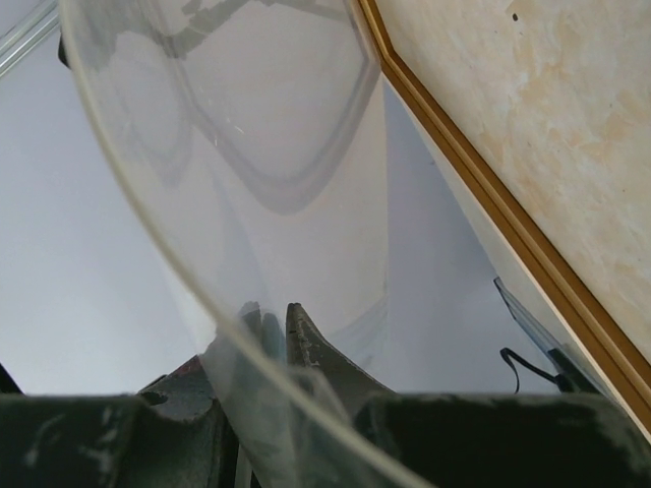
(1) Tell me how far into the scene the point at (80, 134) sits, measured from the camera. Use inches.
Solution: Estimated at 27.8 in.
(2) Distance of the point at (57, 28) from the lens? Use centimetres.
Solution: I'd say 66.9 cm.
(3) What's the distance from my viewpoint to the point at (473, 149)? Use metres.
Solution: The depth is 0.370 m.
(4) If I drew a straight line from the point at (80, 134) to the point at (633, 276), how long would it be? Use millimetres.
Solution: I'd say 771 mm.
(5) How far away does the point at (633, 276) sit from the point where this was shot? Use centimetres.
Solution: Maybe 20.7 cm.
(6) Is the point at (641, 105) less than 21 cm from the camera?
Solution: yes
